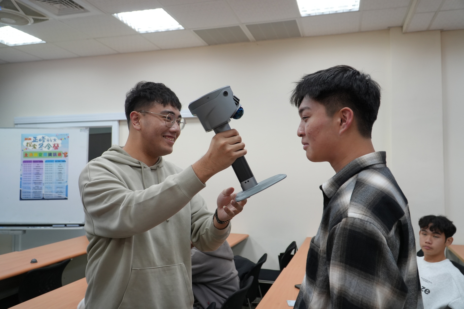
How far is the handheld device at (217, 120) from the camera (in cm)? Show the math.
Endpoints: (212, 91), (262, 190)
Physical size ≈ 32.7 cm
Size in the image = √((262 - 212)² + (190 - 91)²) = 111 px
Focal length ≈ 360 px
Distance from the camera = focal length × physical size / size in the image = 360 × 32.7 / 111 = 106.1 cm
